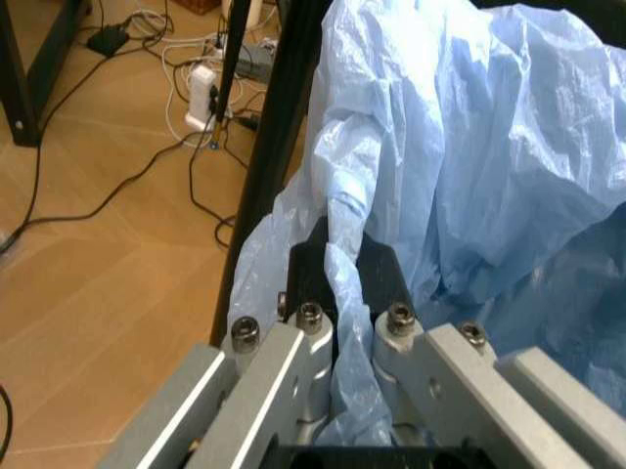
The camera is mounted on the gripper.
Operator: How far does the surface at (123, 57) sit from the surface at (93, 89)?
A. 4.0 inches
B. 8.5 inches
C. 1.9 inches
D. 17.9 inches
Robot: B
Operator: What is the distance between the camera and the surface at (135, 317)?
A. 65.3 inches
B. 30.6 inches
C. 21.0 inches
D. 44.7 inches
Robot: B
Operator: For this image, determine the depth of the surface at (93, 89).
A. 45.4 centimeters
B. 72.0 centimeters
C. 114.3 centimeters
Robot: C
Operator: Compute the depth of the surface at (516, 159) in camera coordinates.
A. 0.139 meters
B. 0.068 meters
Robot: A
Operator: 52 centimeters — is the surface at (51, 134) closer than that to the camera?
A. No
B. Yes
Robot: A
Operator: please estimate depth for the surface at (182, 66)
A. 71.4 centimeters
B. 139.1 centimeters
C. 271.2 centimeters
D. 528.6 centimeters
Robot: B
